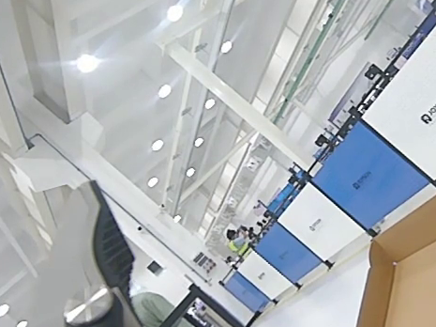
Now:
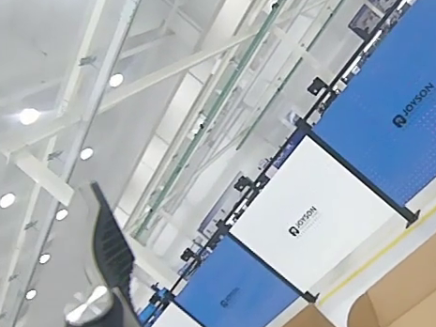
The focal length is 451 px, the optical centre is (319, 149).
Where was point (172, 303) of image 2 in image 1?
[309, 183]
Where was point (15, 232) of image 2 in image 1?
[174, 118]
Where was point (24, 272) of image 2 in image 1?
[184, 152]
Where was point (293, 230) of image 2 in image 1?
[425, 118]
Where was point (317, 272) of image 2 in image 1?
out of view
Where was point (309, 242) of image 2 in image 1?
out of view
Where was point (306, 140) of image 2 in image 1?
out of view
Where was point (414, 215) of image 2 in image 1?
out of view
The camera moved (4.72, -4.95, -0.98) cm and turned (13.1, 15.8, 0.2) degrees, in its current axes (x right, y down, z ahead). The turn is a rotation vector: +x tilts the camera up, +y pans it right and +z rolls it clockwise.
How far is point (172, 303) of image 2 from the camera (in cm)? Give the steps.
Match in image 1: (309, 183)
Lens distortion: small
Corrected for the turn = (309, 183) rotated by (-13.1, -15.8, -0.2) degrees = (177, 296)
Disparity in y = 296 - 303 = -7 px, too small to triangulate
Depth ~ 481.0 cm
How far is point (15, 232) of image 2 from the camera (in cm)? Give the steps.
Match in image 1: (174, 118)
Lens distortion: too large to triangulate
Depth ~ 573.0 cm
